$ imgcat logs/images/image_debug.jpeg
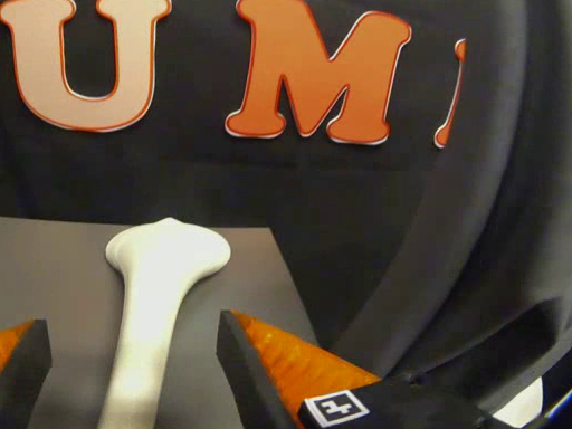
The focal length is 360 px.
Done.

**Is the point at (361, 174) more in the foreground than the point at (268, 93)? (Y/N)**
N

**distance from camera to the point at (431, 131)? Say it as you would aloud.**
Eighty-three centimetres

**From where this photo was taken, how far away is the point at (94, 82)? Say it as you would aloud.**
Sixty centimetres

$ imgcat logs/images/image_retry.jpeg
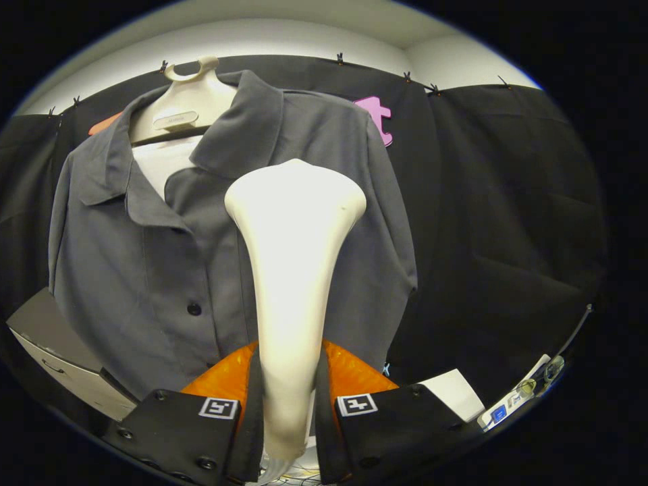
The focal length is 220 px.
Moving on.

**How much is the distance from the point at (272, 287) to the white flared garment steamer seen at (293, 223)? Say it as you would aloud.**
Four centimetres

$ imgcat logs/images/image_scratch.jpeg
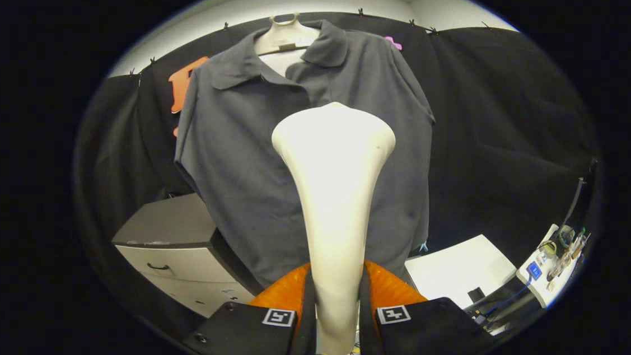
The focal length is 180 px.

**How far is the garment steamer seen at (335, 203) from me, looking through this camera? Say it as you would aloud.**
Eleven centimetres

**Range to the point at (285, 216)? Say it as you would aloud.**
Thirty-two centimetres

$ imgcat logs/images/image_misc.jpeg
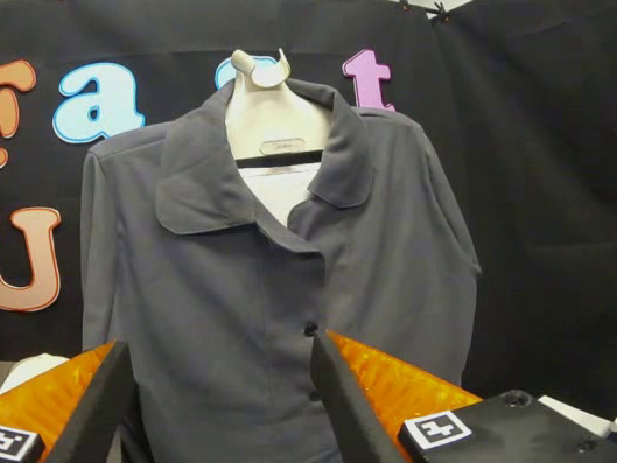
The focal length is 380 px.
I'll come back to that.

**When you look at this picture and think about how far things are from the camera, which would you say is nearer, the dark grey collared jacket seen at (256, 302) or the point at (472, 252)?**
The dark grey collared jacket seen at (256, 302)

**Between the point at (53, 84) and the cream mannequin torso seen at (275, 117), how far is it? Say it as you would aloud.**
Seventy-seven centimetres

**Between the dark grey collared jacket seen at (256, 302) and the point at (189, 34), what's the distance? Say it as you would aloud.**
Ninety-five centimetres

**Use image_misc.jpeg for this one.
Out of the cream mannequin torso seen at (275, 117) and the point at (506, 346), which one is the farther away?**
The point at (506, 346)

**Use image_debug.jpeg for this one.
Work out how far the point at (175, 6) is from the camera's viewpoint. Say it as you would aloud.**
Fifty-five centimetres

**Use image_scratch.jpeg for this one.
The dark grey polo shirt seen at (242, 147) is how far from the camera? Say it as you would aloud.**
Twenty-eight centimetres

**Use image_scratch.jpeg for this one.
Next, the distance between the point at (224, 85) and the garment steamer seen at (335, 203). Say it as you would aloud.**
Thirty centimetres

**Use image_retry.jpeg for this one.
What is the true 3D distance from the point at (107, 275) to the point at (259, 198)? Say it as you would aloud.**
Twenty-two centimetres

